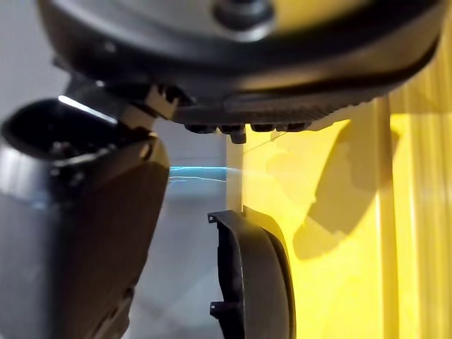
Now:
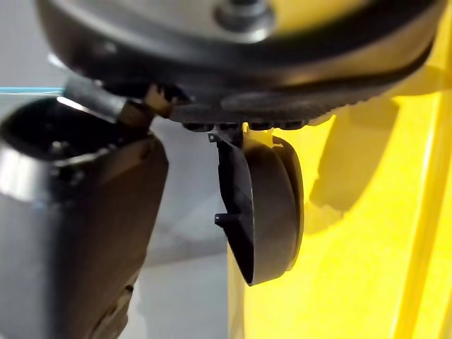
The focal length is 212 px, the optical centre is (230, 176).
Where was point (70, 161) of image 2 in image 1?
on the gripper
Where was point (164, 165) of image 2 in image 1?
on the gripper
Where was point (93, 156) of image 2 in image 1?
on the gripper
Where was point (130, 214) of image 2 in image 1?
on the gripper
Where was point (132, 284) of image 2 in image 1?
on the gripper
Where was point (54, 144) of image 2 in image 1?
on the gripper
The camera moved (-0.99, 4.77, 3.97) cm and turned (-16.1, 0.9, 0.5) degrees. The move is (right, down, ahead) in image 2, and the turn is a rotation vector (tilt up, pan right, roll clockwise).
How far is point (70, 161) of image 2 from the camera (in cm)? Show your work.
In image 1: it moves with the camera, so can't triangulate
Depth: about 4.0 cm
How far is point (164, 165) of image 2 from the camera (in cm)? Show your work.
In image 1: it moves with the camera, so can't triangulate
Depth: about 6.9 cm
